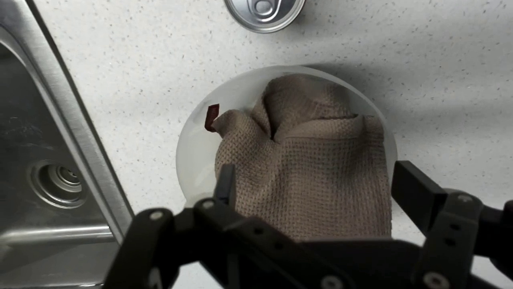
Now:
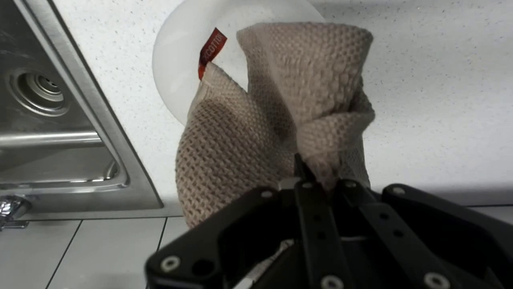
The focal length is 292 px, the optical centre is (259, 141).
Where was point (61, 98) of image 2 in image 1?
[79, 189]
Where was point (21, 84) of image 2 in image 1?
[42, 176]
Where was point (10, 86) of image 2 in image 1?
[30, 178]
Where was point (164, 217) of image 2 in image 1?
out of view
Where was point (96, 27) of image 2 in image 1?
[120, 119]
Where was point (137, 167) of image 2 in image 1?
hidden
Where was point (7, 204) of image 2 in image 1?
out of view
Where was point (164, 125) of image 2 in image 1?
hidden
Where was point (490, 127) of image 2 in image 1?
out of view
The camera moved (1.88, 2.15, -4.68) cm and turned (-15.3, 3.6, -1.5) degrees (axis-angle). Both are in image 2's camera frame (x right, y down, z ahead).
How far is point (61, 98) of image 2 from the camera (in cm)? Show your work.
Match in image 1: (79, 189)
Lens distortion: small
Corrected for the turn = (79, 189) rotated by (15.3, -3.6, 1.5) degrees = (54, 106)
Disparity in y = 106 - 98 = 8 px, too small to triangulate
Depth: about 62.3 cm
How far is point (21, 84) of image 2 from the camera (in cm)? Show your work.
Match in image 1: (42, 176)
Lens distortion: small
Corrected for the turn = (42, 176) rotated by (15.3, -3.6, 1.5) degrees = (11, 91)
Disparity in x = 11 - 21 = -10 px
Pixels from centre = 11 - 259 = -248 px
Depth = (focal length * move right - pixels from centre * move ahead) / disparity = (292 * 1.88 - (-248) * (-4.68)) / (-10) = (548.96 - 1160.64) / (-10) = -611.68 / (-10) = 61.2 cm
